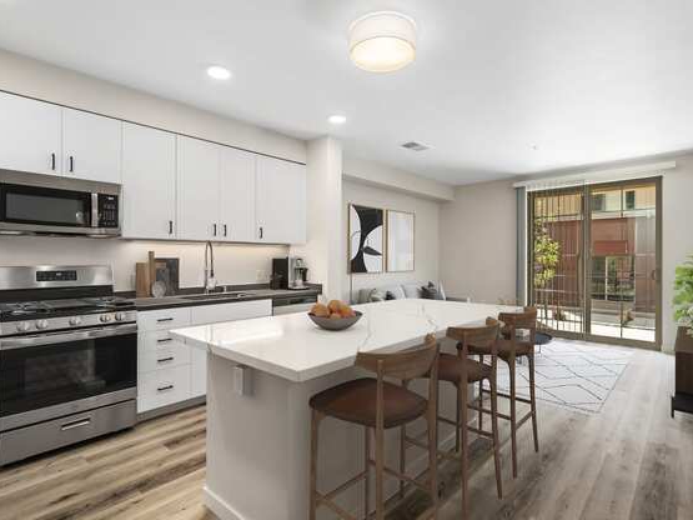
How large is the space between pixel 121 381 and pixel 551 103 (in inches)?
164

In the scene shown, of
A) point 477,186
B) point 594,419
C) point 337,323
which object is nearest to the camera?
point 337,323

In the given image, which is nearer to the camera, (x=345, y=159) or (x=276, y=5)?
(x=276, y=5)

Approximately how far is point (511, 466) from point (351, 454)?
1.18m

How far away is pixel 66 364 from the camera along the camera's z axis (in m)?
2.72

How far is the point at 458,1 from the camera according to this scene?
2.21 m

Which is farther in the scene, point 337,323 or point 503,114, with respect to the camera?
point 503,114

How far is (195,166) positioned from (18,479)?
2582 millimetres

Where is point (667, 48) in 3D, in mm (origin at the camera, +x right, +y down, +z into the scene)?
(2099, -1385, 2684)

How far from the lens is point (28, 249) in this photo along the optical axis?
302 cm

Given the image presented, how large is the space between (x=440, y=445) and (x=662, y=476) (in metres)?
1.30

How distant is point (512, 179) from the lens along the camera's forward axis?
686cm

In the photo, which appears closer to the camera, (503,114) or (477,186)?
(503,114)

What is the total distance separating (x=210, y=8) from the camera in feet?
7.52

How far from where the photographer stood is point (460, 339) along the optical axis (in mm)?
2034

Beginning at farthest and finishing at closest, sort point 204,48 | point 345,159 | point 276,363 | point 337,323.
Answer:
point 345,159
point 204,48
point 337,323
point 276,363

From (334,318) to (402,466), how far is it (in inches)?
35.0

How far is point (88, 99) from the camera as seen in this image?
10.1 ft

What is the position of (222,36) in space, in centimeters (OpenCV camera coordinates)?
(-78, -141, 258)

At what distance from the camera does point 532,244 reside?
6.71 m

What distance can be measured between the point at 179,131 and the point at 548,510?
3818 millimetres

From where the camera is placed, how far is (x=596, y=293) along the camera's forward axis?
20.0 ft

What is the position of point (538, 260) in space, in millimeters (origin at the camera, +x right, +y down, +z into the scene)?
(3123, 9, 6650)
